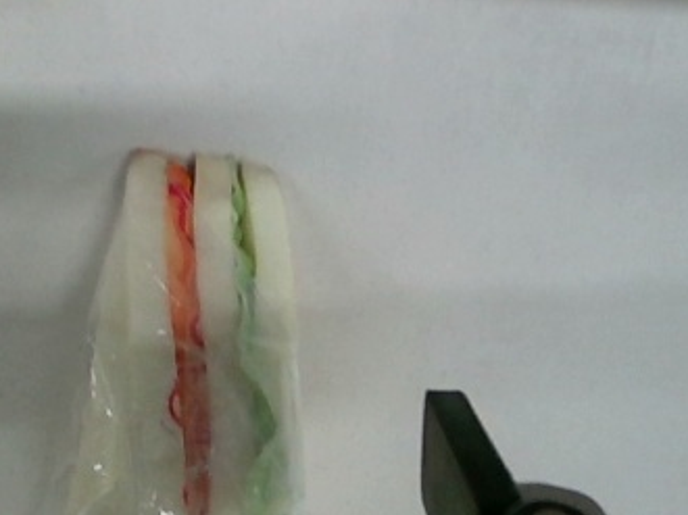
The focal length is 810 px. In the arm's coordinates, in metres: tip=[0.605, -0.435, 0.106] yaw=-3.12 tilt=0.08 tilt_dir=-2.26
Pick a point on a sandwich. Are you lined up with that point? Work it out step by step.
Sandwich: at (203, 393)
Going straight down, the gripper lands at: (194, 312)
Error right in the picture ≈ 0.002 m
Error up in the picture ≈ -0.017 m
Picture right, in the arm's axes = (cos(yaw), sin(yaw)) = (cos(-3.12), sin(-3.12)) = (-1.000, -0.022)
Picture up, in the arm's axes = (-sin(yaw), cos(yaw)) = (0.022, -1.000)
Move = error right · picture right + error up · picture up = 0.002 · (-1.000, -0.022) + (-0.017) · (0.022, -1.000) = (-0.002, 0.017) m
Target = tip + move = (0.605, -0.435) + (-0.002, 0.017) = (0.603, -0.418) m
Distance to move = √((-0.002)² + 0.017²) = 0.017 m
Lined up (within 0.02 m)? 0.017 < 0.02, so yes
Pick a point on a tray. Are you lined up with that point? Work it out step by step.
Tray: at (578, 174)
Going straight down, the gripper lands at: (194, 312)
Error right in the picture ≈ 0.129 m
Error up in the picture ≈ 0.029 m
Picture right, in the arm's axes = (cos(yaw), sin(yaw)) = (cos(-3.12), sin(-3.12)) = (-1.000, -0.022)
Picture up, in the arm's axes = (-sin(yaw), cos(yaw)) = (0.022, -1.000)
Move = error right · picture right + error up · picture up = 0.129 · (-1.000, -0.022) + 0.029 · (0.022, -1.000) = (-0.128, -0.032) m
Target = tip + move = (0.605, -0.435) + (-0.128, -0.032) = (0.477, -0.467) m
Distance to move = √((-0.128)² + (-0.032)²) = 0.132 m
Lined up (within 0.02 m)? 0.132 ≥ 0.02, so no
